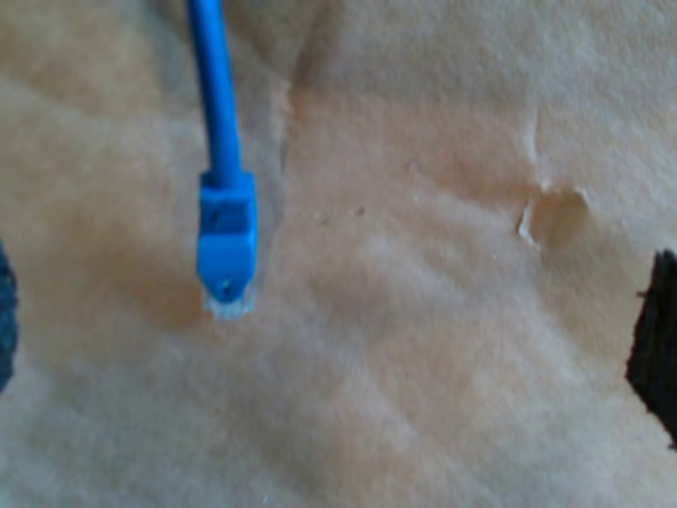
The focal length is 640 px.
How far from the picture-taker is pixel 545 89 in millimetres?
141

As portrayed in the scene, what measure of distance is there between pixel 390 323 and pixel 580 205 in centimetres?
5.3

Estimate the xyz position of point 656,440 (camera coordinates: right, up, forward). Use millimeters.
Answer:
(84, -51, 176)

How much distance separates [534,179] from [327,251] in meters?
0.051

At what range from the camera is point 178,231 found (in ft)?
0.489

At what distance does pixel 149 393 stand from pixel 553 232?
10.6 cm

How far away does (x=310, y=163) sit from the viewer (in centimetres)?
14.6

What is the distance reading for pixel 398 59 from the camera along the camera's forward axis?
0.456 ft

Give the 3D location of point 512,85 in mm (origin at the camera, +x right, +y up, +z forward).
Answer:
(36, 36, 140)

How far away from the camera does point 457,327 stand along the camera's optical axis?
0.161 meters

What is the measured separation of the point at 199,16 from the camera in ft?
0.415

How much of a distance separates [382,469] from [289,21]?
0.115 metres

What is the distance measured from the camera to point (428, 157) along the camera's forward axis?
0.482ft

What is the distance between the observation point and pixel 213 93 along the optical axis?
12.9 cm

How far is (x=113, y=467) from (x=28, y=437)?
2.2 cm

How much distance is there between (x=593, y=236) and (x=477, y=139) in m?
0.037

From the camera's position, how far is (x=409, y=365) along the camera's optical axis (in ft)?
0.537

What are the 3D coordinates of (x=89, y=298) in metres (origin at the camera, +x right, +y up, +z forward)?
(-0.061, -0.011, 0.153)
